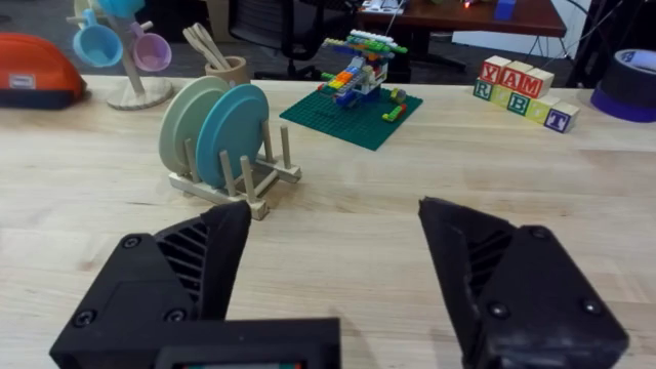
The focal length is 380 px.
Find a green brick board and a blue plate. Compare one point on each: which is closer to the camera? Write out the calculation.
Green brick board: pixel (356, 124), depth ≈ 53.6 cm
Blue plate: pixel (231, 131), depth ≈ 36.9 cm
Comparison: 36.9 < 53.6
Answer: blue plate
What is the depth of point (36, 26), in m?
3.656
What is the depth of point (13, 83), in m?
0.557
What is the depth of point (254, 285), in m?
0.334
